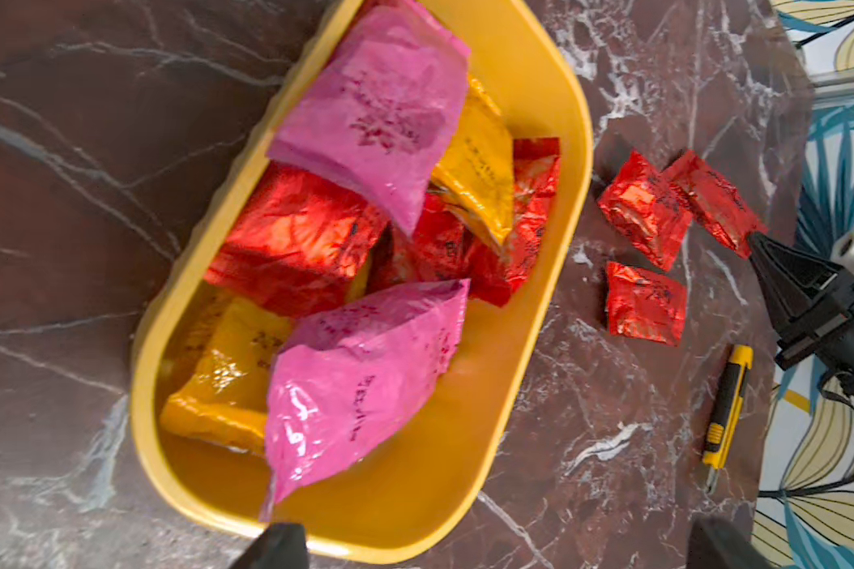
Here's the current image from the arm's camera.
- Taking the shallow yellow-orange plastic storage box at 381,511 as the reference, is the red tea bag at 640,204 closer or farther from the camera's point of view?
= farther
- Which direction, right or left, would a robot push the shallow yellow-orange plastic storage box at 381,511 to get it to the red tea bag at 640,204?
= right
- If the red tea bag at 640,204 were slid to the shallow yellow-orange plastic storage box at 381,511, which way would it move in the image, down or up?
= down
